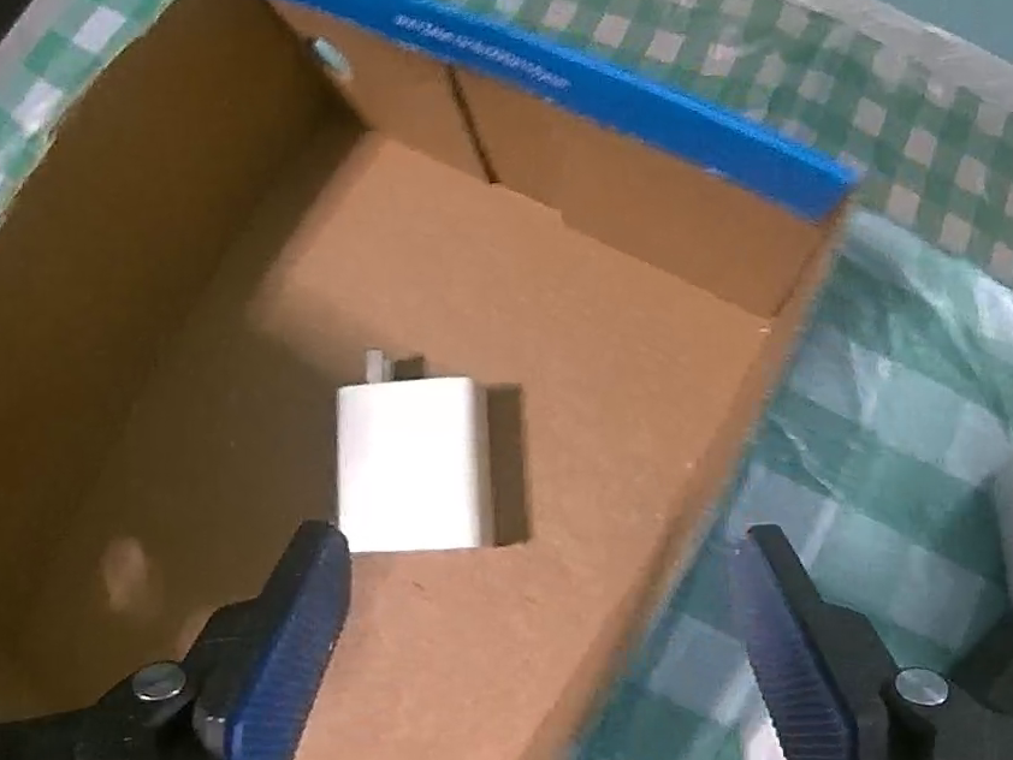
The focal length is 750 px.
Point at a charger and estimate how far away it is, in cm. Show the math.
Location: (412, 444)
Endpoints: (413, 378), (413, 550)
Span in pixels = 550 − 378 = 172 px
Real span ≈ 5.8 cm
Depth = focal length × real span ÷ span in pixels = 750 × 5.8 ÷ 172 = 25.3 cm
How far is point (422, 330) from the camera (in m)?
0.288
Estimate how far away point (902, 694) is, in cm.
6.9
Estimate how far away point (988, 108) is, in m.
0.629
